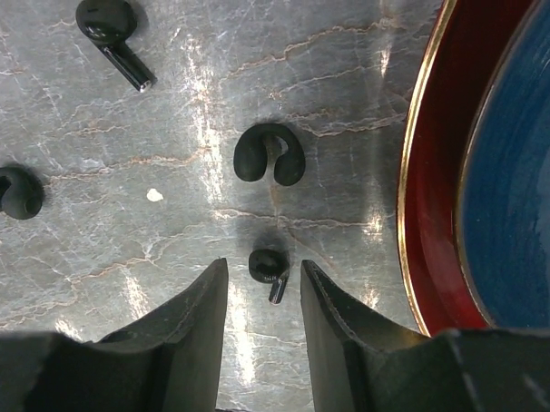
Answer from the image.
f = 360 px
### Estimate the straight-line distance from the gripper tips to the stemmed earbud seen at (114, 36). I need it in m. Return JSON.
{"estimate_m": 0.101}

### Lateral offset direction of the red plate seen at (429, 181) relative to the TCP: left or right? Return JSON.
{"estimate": "right"}

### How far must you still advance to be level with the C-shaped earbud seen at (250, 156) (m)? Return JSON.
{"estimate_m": 0.018}

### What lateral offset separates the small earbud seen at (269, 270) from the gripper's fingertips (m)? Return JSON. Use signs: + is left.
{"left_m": -0.002}

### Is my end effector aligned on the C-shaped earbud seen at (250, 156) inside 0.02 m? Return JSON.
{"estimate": false}

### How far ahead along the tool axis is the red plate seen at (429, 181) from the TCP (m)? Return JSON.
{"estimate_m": 0.012}

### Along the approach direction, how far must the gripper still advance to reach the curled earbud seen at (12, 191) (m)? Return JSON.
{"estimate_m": 0.028}

